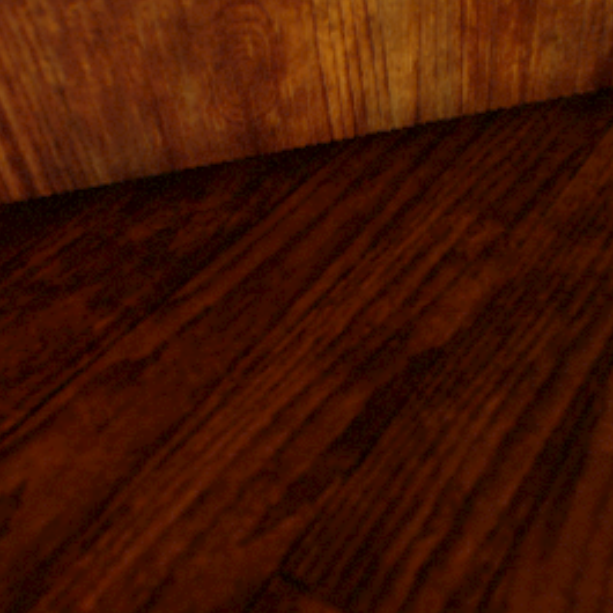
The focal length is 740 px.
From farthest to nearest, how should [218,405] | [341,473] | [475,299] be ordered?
1. [475,299]
2. [218,405]
3. [341,473]

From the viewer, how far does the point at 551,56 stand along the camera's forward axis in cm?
94

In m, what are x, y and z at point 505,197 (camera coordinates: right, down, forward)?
(0.23, -0.12, 0.82)

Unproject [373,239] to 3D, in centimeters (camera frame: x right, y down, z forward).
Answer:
(8, -7, 79)

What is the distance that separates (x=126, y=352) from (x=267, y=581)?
281 millimetres

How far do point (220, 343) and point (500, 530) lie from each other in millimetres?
313

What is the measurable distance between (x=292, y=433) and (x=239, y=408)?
0.06 m

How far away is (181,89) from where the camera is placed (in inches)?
34.6

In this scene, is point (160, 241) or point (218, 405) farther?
point (160, 241)

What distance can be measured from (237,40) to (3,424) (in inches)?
18.8

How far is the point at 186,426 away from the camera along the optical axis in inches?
24.7

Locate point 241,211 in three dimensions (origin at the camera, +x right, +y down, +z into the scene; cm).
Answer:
(-7, -10, 86)

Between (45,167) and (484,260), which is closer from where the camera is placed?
(484,260)

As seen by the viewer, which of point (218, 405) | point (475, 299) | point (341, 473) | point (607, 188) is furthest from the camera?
point (607, 188)

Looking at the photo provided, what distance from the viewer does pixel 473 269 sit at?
0.73 m

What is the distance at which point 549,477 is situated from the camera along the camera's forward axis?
1.77 feet

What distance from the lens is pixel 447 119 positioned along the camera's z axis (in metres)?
0.97

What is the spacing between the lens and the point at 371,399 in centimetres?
62

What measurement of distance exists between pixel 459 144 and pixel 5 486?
63 cm

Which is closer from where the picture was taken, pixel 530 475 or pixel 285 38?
pixel 530 475

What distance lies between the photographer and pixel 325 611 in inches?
19.2

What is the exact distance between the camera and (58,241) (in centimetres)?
86

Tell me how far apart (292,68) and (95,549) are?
22.8 inches
